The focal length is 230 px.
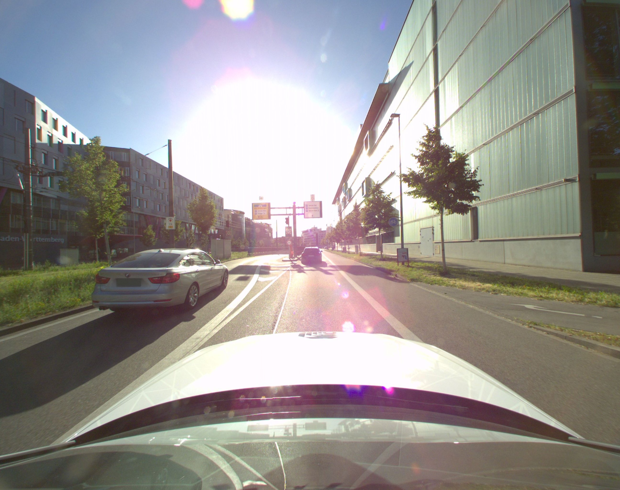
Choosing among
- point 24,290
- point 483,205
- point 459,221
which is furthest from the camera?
point 459,221

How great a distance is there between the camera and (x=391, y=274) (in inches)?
473

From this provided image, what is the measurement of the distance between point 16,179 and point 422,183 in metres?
58.4

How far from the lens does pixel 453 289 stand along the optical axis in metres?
7.78

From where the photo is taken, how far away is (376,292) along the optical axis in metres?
7.63

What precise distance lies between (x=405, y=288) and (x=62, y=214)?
6262 cm

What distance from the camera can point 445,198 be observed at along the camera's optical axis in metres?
10.1

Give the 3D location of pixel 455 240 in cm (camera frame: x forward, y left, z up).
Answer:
(1783, -1085, 23)

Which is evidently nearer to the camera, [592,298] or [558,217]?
[592,298]

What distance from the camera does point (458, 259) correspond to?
1700cm

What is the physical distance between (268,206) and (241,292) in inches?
1000

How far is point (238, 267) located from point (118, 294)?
12.6 meters

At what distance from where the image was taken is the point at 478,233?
15362 millimetres

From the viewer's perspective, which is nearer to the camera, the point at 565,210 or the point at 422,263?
the point at 565,210

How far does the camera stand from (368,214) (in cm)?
1945

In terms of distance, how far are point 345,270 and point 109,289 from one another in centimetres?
1143

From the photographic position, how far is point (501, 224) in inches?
535

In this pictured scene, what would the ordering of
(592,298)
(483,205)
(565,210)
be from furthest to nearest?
(483,205) > (565,210) > (592,298)

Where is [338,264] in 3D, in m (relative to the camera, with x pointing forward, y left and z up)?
(18.44, -1.90, -1.66)

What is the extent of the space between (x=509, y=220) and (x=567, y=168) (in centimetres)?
361

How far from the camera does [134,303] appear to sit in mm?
4013

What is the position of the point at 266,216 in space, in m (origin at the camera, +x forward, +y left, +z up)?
(31.82, 6.63, 3.69)

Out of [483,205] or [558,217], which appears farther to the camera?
[483,205]
